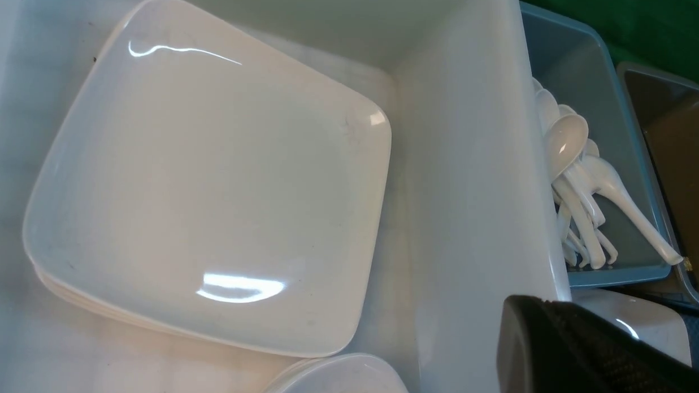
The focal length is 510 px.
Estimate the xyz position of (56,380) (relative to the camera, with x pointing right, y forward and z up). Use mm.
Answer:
(-178, 311, -112)

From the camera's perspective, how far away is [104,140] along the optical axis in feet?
1.111

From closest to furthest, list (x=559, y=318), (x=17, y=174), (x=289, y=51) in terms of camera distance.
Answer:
(x=559, y=318) → (x=17, y=174) → (x=289, y=51)

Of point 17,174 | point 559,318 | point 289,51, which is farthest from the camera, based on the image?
point 289,51

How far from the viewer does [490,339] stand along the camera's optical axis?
1.234 ft

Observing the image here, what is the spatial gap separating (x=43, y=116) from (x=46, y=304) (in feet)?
0.427

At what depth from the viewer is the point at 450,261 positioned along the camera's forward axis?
0.420m

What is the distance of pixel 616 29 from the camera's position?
61.4 centimetres

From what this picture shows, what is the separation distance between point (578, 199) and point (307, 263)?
1.021 ft

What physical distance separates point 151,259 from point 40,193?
75mm

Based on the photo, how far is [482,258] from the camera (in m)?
0.391

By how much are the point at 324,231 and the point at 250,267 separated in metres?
0.068

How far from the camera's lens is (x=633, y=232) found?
53.8 centimetres

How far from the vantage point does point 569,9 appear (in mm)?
582

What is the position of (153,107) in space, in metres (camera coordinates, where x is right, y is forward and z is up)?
(-0.138, 0.364, 0.063)

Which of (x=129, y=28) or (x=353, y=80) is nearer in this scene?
(x=129, y=28)

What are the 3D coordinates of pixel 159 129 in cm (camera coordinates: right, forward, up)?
(-13.3, 36.1, 4.7)

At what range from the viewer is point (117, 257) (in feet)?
1.061

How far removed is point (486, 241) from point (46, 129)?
32.6 cm

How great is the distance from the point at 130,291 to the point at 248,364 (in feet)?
0.330

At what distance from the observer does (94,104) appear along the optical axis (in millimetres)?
340

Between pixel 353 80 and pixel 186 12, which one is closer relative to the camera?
pixel 186 12

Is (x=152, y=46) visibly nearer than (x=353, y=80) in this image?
Yes
